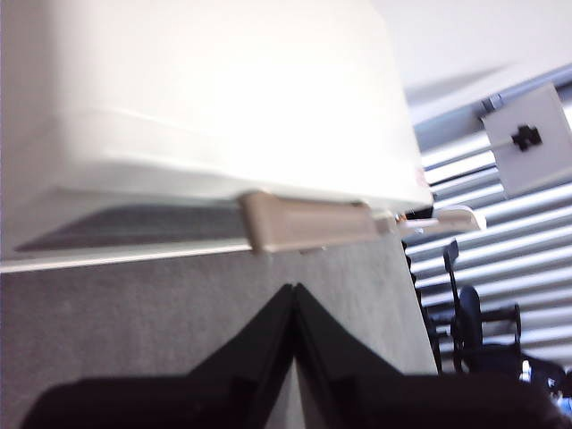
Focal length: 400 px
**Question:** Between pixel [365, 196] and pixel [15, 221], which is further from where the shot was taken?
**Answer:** Pixel [365, 196].

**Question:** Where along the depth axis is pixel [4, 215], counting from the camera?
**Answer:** 0.134 m.

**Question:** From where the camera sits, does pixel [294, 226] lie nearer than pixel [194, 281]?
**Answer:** Yep.

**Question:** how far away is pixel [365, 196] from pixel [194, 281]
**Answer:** 0.205 m.

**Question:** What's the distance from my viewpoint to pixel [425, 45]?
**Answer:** 0.971 m.

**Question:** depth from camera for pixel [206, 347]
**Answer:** 0.378 m.

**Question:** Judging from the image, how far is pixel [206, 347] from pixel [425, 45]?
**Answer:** 0.888 m.

